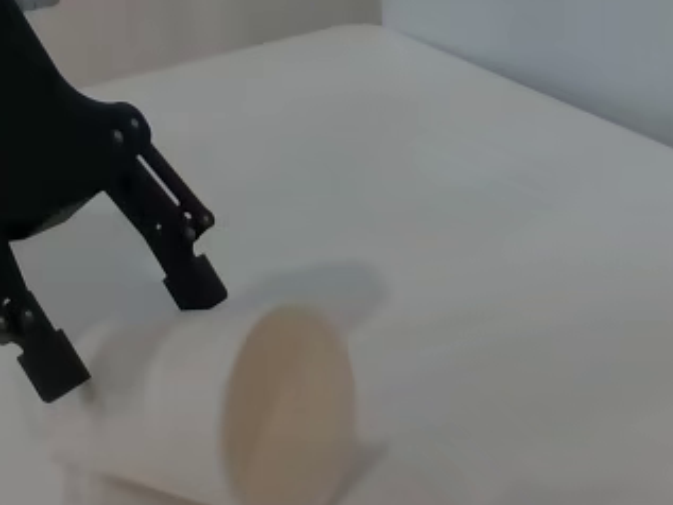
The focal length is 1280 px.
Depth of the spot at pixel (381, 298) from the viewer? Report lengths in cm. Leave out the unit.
54

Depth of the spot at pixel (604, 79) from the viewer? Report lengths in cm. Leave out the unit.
68

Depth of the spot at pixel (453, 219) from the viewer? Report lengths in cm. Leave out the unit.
60

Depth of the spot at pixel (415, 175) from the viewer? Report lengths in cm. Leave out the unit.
65

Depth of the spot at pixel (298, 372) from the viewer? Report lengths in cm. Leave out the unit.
42

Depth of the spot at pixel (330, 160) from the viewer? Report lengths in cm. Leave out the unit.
68

